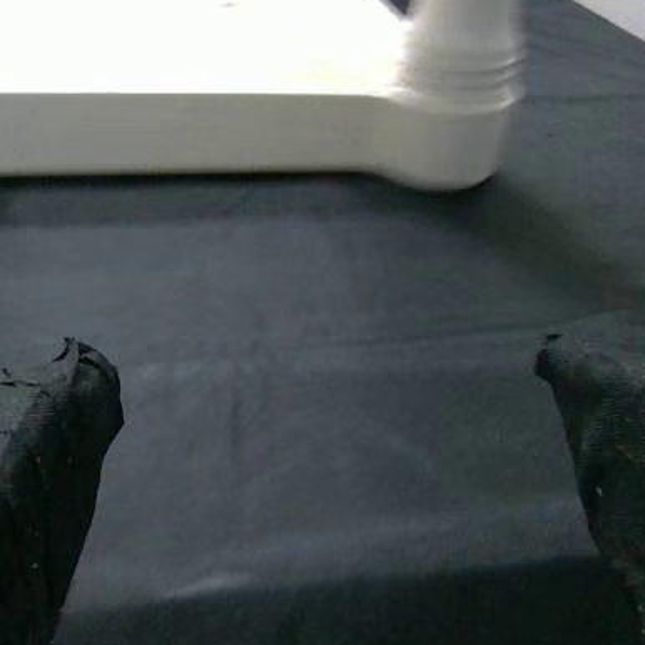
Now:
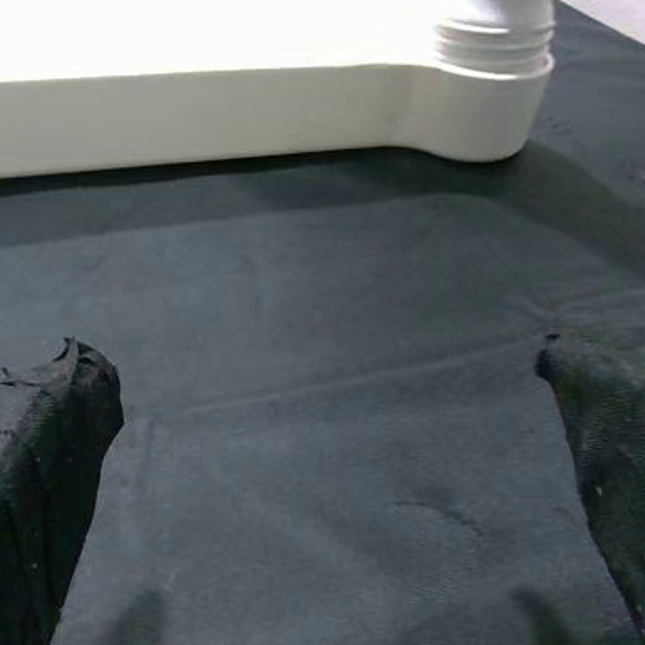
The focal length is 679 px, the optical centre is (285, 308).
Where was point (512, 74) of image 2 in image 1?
moved
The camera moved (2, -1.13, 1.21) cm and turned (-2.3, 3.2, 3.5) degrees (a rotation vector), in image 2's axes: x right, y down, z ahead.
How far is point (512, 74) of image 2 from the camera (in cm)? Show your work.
Same point in image 1: it moved, so can't triangulate
Depth by eye ~ 28.2 cm
